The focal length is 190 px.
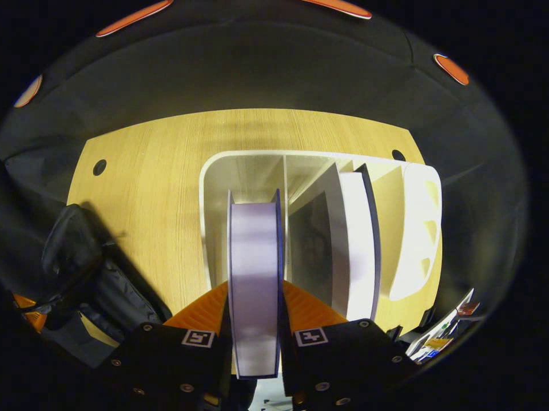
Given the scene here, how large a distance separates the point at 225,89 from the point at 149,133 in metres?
0.238

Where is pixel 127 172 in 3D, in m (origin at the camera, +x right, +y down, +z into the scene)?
(-0.343, -0.094, 0.331)

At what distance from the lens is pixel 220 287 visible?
12.4 cm

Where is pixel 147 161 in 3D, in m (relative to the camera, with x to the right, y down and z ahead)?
(-0.291, -0.122, 0.345)

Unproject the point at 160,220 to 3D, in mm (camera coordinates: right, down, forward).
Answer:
(-227, 32, 319)

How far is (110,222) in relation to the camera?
29.4cm

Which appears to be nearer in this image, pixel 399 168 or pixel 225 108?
pixel 399 168

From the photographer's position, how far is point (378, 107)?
0.337 metres

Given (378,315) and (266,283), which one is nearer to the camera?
(266,283)

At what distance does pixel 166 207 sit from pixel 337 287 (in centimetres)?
34.1

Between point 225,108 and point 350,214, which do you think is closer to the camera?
point 350,214

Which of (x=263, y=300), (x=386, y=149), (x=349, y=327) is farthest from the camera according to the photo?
(x=386, y=149)

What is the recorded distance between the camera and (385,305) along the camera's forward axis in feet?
1.050

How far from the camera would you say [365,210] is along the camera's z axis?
134mm

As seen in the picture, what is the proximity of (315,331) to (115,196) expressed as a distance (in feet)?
1.542

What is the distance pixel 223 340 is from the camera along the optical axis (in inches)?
2.58

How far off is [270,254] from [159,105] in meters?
0.443

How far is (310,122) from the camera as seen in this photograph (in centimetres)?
40.0

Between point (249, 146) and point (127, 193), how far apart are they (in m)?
0.301

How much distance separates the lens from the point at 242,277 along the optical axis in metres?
0.117

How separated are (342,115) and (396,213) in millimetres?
347

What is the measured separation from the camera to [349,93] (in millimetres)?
304

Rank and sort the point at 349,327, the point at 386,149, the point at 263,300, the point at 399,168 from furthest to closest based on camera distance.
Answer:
1. the point at 386,149
2. the point at 399,168
3. the point at 263,300
4. the point at 349,327
